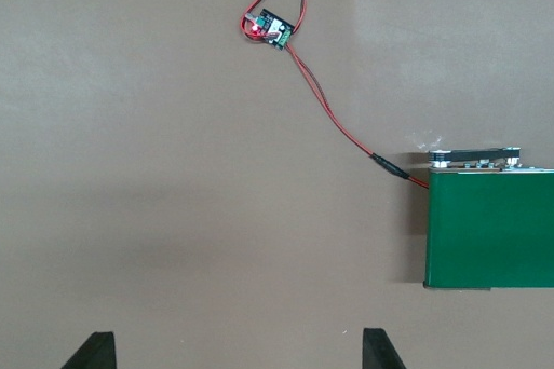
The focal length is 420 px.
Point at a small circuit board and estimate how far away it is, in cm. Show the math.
Position in the image: (272, 26)
Opposite edges: (256, 19), (289, 39)
Span in pixels = √((289 - 256)² + (39 - 19)²) = 39 px
True span ≈ 5.1 cm
Distance = focal length · true span / span in pixels = 420 · 5.1 / 39 = 54.9 cm
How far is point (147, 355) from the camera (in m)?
0.65
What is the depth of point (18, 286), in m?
0.65
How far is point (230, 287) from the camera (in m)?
0.62
